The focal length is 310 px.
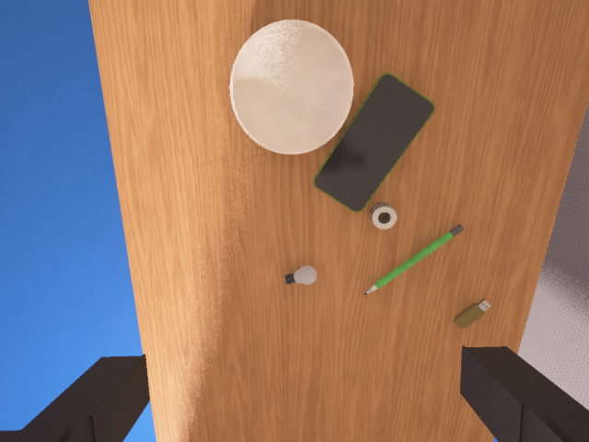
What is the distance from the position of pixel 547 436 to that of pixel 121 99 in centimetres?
44.5

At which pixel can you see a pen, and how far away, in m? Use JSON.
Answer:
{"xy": [417, 258], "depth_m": 0.379}

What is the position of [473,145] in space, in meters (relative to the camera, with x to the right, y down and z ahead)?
(0.199, -0.083, 0.343)

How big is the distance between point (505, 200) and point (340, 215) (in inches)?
7.47

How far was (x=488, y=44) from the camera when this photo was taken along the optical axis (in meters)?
0.313

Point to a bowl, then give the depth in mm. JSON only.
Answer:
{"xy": [291, 87], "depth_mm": 342}

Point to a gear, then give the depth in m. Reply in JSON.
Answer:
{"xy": [385, 220], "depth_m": 0.367}

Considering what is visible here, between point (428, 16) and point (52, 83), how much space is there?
4.248ft

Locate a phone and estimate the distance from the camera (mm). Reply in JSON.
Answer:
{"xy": [374, 142], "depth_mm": 345}

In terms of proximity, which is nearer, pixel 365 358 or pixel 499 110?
pixel 499 110

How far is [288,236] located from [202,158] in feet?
0.474

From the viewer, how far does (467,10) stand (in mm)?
307

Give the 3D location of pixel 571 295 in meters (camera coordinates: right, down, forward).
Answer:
(0.645, 0.173, 0.719)

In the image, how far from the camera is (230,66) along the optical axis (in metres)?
0.346

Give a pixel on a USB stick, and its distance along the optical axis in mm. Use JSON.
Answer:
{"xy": [471, 313], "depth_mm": 394}

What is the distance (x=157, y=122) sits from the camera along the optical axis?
374mm

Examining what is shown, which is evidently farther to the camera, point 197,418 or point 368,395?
point 197,418

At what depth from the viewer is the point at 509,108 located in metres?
0.328

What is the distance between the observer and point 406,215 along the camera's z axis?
1.226 ft

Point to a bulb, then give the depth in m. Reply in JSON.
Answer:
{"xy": [302, 275], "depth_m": 0.388}

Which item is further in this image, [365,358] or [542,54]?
[365,358]

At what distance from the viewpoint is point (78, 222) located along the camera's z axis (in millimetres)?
1249

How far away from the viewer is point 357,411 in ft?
1.540
